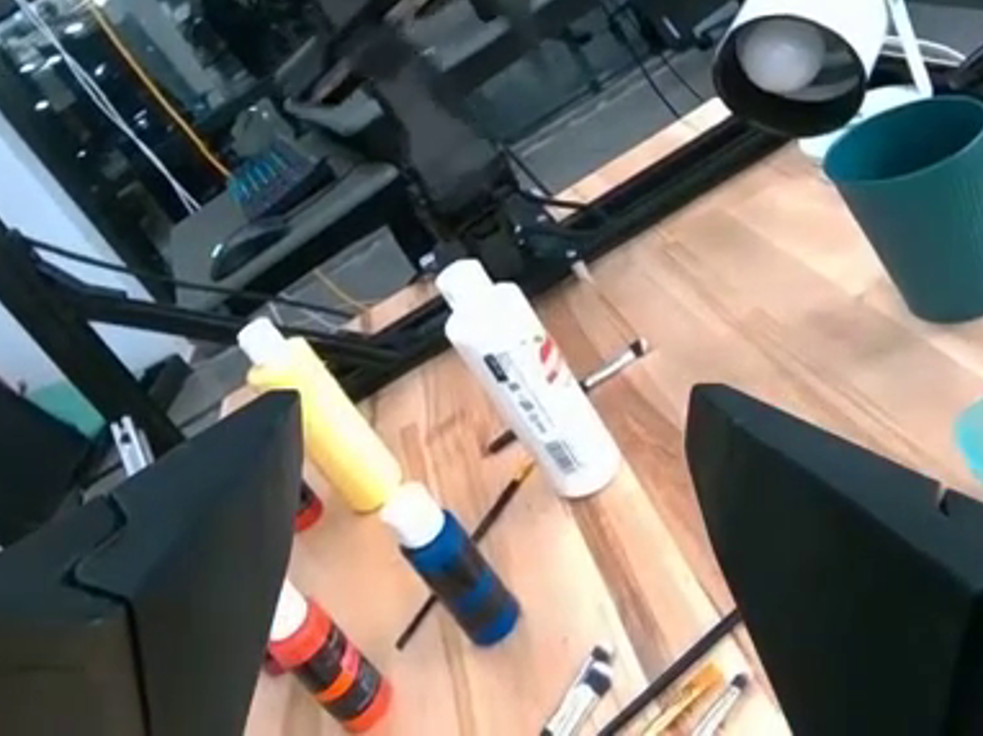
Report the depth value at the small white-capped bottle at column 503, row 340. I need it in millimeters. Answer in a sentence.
Looking through the camera, the small white-capped bottle at column 503, row 340 is about 465 mm away.
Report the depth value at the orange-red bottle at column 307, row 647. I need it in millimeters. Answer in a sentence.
Looking through the camera, the orange-red bottle at column 307, row 647 is about 431 mm away.
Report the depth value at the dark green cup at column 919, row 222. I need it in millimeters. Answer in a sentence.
Looking through the camera, the dark green cup at column 919, row 222 is about 429 mm away.
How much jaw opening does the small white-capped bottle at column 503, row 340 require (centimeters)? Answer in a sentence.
To grasp the small white-capped bottle at column 503, row 340, the gripper must open about 5.0 cm.
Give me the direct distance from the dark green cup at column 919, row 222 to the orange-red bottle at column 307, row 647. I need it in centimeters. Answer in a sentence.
Measured point to point, the dark green cup at column 919, row 222 and the orange-red bottle at column 307, row 647 are 38.7 cm apart.
